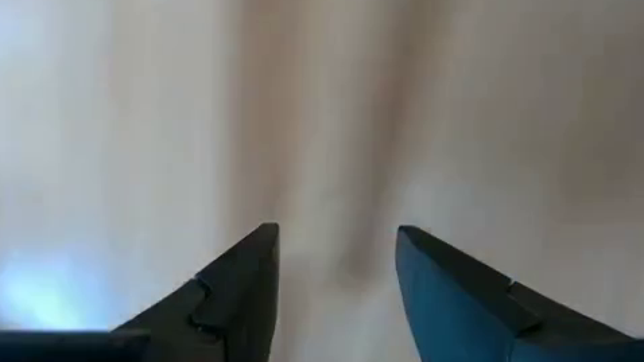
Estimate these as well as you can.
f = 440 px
Check which of the spot at pixel <204, 291> and the spot at pixel <495, 166> is farther from the camera.
A) the spot at pixel <495, 166> B) the spot at pixel <204, 291>
Answer:
A) the spot at pixel <495, 166>
dist the spot at pixel <272, 295> to the spot at pixel <213, 80>?
A) 17.3 centimeters B) 7.5 centimeters C) 11.4 centimeters
Answer:
C) 11.4 centimeters
What's the depth to the spot at pixel <530, 181>?
A) 13.4 centimeters B) 6.6 centimeters C) 3.2 centimeters
Answer:
A) 13.4 centimeters
Report the depth value at the spot at pixel <213, 80>.
A) 73.3 centimeters B) 8.9 centimeters C) 18.0 centimeters D) 36.3 centimeters
Answer:
C) 18.0 centimeters
depth from camera for the spot at pixel <272, 295>
A) 9.5 centimeters B) 4.8 centimeters C) 2.4 centimeters
Answer:
A) 9.5 centimeters
camera to the spot at pixel <356, 117> distance pls
A) 9.3 centimeters B) 15.5 centimeters C) 25.6 centimeters
Answer:
B) 15.5 centimeters
